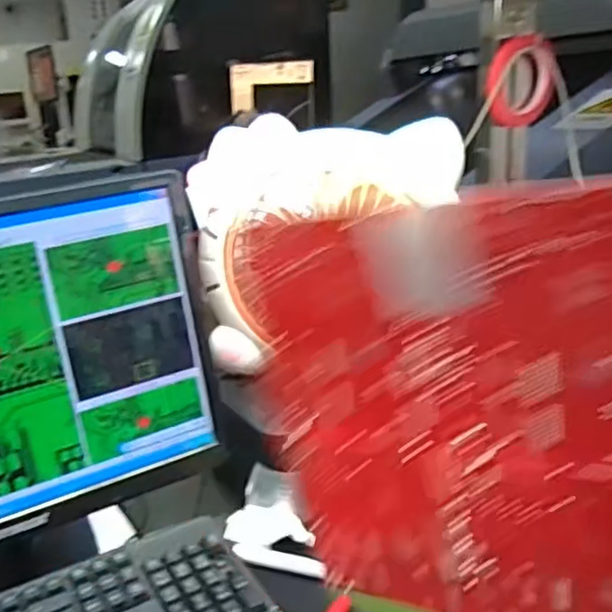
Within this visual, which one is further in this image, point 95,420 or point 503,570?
point 95,420

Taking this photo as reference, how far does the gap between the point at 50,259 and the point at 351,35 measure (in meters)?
2.243

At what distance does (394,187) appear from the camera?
0.631 meters

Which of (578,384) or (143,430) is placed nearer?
(578,384)

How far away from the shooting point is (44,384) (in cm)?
54.1

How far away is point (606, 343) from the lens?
29.4cm

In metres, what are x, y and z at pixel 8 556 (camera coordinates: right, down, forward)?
(-0.264, 0.222, 0.542)

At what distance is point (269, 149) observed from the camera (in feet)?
2.089

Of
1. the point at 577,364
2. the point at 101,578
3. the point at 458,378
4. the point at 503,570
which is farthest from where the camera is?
the point at 101,578

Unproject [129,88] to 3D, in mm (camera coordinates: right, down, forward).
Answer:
(-638, -776, 2299)

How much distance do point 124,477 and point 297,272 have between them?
33.9cm

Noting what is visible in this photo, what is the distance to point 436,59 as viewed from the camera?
2.247 m

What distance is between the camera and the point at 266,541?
0.618 metres

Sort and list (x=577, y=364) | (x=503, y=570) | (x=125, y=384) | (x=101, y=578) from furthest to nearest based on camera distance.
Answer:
(x=125, y=384) → (x=101, y=578) → (x=503, y=570) → (x=577, y=364)

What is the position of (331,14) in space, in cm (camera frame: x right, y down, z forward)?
(7.7, -107.7, 251.3)

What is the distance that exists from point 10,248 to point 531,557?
1.424 ft

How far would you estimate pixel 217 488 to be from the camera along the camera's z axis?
737mm

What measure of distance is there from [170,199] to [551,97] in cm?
60.9

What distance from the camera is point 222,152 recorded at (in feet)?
2.103

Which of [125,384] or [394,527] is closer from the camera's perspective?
[394,527]

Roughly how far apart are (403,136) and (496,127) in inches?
15.00

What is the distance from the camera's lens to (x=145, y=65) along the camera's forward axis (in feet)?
7.330

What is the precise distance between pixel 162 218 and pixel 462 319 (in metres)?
0.342
